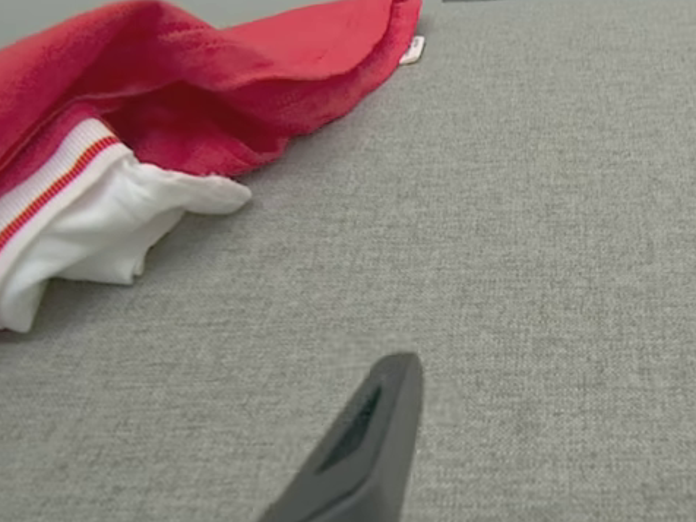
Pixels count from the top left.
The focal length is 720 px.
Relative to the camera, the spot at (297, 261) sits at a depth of 8 inches.
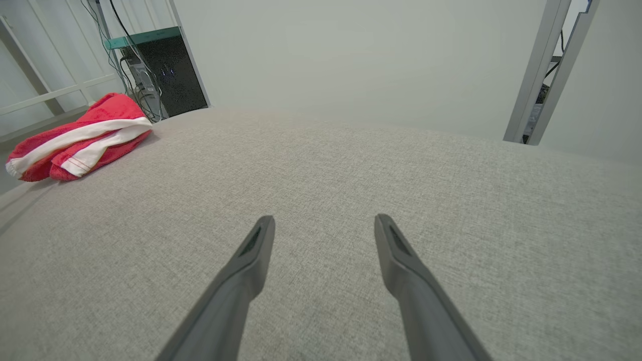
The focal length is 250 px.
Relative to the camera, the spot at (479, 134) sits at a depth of 20 inches.
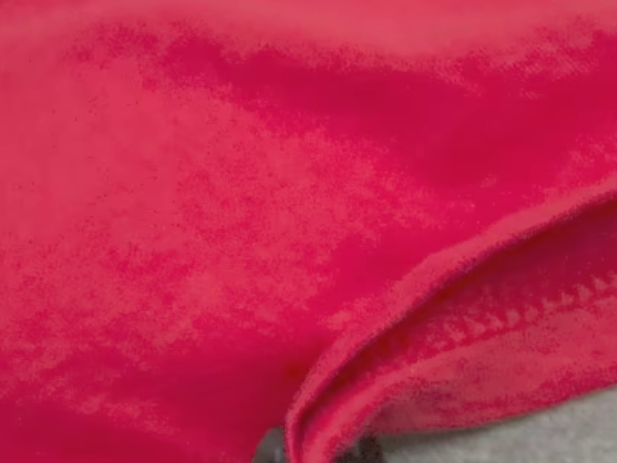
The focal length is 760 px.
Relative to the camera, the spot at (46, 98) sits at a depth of 5 inches.
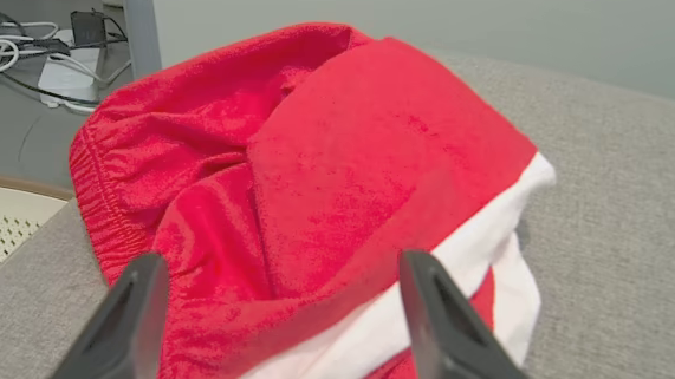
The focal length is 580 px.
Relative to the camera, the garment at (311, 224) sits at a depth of 7 inches.
